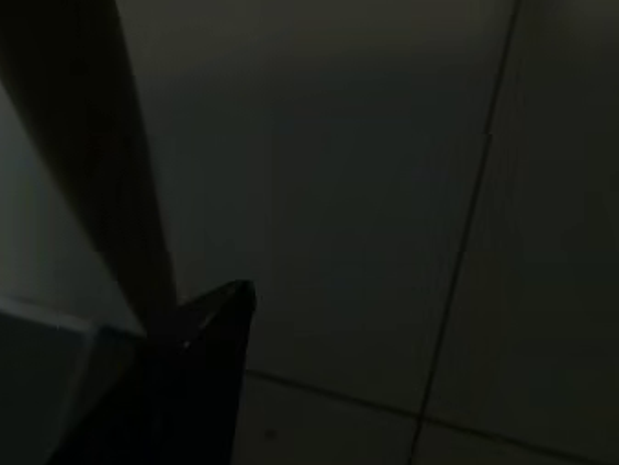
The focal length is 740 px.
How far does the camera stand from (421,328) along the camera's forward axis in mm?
683

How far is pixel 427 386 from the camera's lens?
669mm

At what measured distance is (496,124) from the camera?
72.7 centimetres

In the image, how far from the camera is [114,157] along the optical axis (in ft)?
1.070

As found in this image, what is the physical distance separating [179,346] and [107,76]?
0.698ft

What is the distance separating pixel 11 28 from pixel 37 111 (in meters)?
0.047

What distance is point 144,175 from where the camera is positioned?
1.185 feet

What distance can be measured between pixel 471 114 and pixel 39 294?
45.7 cm

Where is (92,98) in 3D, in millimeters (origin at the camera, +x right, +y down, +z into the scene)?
(-80, -50, 285)

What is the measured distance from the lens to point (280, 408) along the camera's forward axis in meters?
0.679

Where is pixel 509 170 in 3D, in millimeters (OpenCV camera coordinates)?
(199, -62, 713)

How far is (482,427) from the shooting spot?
2.150ft

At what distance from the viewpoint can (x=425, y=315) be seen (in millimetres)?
686

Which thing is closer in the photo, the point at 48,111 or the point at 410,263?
the point at 48,111

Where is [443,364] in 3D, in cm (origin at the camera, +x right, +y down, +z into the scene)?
(12.4, 12.3, 67.2)

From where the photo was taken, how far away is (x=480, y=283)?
0.687 meters

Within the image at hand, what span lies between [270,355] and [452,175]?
24.6 centimetres

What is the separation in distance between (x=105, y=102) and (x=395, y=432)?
0.464 meters

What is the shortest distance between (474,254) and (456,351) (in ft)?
0.312
